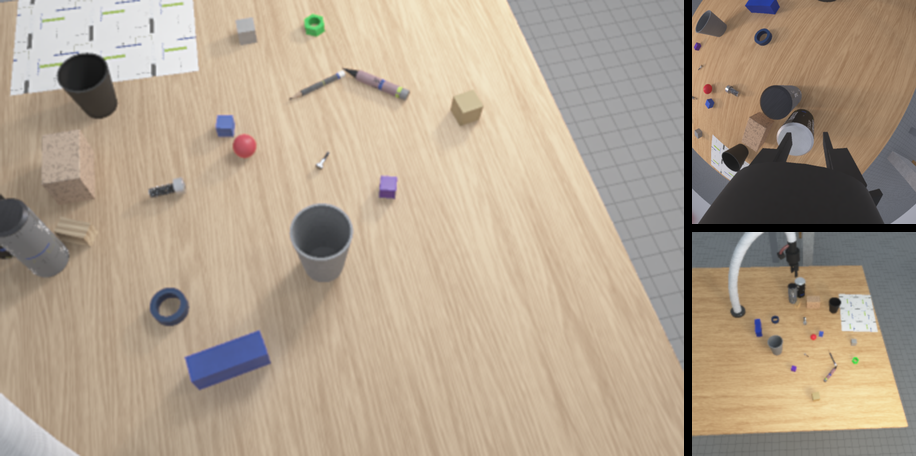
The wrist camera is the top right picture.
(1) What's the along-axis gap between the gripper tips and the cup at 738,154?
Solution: 4.2 inches in the pointing direction.
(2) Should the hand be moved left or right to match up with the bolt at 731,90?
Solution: Looks like left.
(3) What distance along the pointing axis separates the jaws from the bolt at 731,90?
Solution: Approx. 5.4 inches.
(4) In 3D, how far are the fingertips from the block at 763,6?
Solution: Around 13.8 inches to the block at 763,6.
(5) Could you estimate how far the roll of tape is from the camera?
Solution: It's 9.5 inches away.
